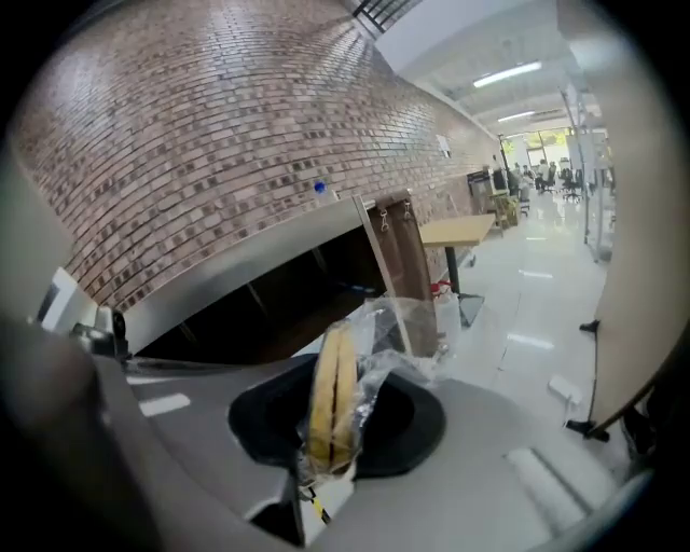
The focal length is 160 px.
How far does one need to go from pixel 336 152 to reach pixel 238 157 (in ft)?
1.953

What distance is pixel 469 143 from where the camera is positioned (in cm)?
228.0

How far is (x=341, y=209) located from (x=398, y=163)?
123.6 cm

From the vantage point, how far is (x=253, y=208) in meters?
0.718

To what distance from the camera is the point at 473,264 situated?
177.4cm

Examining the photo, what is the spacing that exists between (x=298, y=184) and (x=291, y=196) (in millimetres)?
82

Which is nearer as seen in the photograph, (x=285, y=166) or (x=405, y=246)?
(x=405, y=246)

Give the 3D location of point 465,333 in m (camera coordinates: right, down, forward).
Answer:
(0.916, 0.453, 1.038)

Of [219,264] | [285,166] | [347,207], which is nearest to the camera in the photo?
[219,264]

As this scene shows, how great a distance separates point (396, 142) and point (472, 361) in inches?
71.64

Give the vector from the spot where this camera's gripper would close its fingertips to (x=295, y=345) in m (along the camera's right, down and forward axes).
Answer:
(-0.137, 0.156, 0.340)

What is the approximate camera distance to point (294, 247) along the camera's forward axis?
0.338 meters

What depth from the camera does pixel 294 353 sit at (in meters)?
0.414

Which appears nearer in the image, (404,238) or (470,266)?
(404,238)

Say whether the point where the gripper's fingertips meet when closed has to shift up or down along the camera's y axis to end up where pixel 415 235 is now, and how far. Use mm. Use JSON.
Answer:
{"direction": "up", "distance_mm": 203}

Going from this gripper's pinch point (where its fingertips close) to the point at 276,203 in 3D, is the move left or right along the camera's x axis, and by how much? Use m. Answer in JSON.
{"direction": "left", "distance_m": 0.349}

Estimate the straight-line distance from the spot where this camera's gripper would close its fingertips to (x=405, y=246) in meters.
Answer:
0.540

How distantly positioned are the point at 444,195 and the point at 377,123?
1.121 metres

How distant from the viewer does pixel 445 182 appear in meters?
1.658

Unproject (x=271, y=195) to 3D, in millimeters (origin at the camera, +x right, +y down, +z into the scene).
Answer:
(-381, -407, 752)

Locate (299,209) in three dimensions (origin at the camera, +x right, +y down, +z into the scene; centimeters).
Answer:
(-25.0, -35.3, 83.8)

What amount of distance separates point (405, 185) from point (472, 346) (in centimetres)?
137.4

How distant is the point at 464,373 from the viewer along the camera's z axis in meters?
0.783

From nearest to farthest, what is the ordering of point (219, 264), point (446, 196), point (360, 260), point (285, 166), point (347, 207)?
point (219, 264)
point (347, 207)
point (360, 260)
point (285, 166)
point (446, 196)

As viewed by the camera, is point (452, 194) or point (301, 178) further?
point (452, 194)

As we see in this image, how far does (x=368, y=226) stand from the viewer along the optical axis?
1.440ft

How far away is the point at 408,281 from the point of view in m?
0.595
